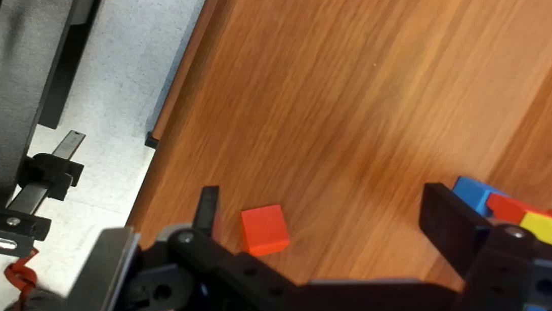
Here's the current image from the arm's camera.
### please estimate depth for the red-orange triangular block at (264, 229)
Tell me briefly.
Maybe 25.5 cm.

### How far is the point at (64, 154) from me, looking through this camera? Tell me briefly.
About 35.0 cm.

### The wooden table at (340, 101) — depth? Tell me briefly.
Roughly 25.2 cm.

